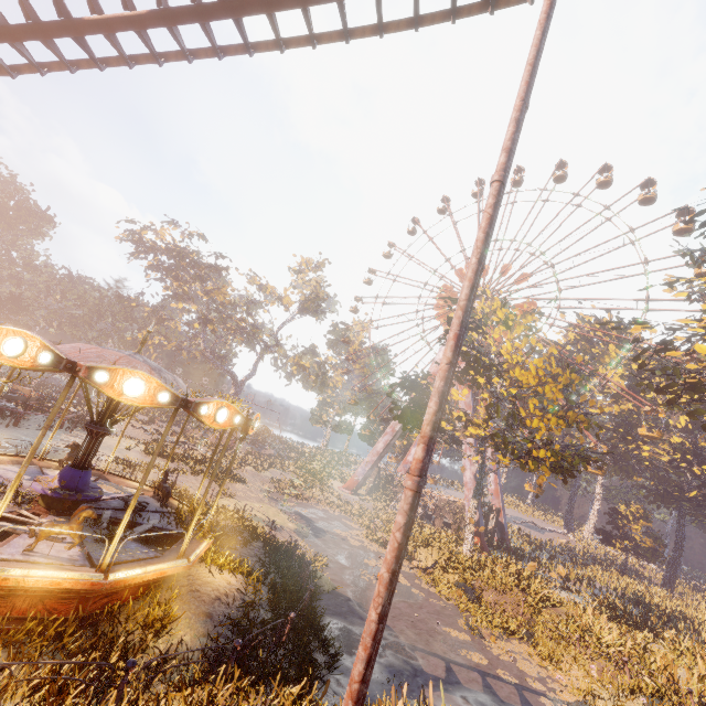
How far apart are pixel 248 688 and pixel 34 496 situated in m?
7.27

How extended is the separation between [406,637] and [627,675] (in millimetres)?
7898

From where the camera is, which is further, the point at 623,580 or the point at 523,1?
the point at 623,580

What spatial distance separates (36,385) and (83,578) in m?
42.4

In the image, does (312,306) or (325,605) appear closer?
(325,605)

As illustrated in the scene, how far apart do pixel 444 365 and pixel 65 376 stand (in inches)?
2458

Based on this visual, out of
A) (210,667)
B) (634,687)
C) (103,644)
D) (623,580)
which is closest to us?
(103,644)

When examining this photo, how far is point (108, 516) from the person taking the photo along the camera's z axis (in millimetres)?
9555

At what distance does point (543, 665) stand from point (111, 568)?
54.0ft

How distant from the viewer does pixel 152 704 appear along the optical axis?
5441mm

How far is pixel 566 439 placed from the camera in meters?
63.9

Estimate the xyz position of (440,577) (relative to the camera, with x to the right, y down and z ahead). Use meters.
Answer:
(5.28, 13.50, 21.23)

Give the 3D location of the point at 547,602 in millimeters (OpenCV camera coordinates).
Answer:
(10712, 13747, 19422)

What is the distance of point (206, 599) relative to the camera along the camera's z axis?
328 inches

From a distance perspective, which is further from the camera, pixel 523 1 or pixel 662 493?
pixel 662 493

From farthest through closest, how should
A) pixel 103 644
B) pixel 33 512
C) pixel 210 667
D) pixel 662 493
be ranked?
pixel 662 493 → pixel 33 512 → pixel 210 667 → pixel 103 644

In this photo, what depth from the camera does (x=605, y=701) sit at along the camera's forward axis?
1164 centimetres

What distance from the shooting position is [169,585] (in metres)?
8.34

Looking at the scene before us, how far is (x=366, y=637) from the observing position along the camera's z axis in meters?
3.36

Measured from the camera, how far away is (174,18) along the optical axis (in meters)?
8.78

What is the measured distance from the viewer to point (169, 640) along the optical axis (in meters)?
6.88

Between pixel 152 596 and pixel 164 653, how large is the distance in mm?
1810

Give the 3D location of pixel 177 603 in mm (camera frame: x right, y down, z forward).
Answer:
(-3976, 5671, 7977)
